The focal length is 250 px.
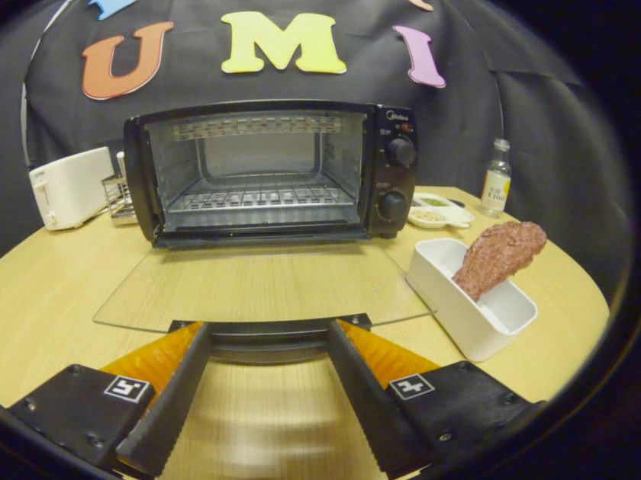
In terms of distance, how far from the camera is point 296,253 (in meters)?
0.307

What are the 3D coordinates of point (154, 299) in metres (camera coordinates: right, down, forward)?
(-0.163, 0.072, 0.199)

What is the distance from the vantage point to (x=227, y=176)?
0.457 metres

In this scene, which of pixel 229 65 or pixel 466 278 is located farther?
pixel 229 65

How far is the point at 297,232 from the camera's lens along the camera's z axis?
297mm

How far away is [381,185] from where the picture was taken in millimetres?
284

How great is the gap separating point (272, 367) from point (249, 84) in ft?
2.263

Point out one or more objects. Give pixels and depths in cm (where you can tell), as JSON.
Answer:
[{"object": "toaster oven", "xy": [269, 170], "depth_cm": 47.8}, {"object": "wooden table", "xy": [26, 310]}, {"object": "lowered glass door", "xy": [263, 283]}, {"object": "white tray", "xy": [471, 310]}]

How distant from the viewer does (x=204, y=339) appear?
0.120 metres

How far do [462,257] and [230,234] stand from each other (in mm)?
277

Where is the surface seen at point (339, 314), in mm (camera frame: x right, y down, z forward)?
(20, 77, 215)

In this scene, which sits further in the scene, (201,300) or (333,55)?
(333,55)

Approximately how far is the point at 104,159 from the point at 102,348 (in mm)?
520

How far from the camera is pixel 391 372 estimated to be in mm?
90

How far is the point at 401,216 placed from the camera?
1.010 ft

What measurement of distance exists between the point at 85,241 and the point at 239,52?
66.1 centimetres

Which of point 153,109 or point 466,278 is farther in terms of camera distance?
point 153,109

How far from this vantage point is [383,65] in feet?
1.799
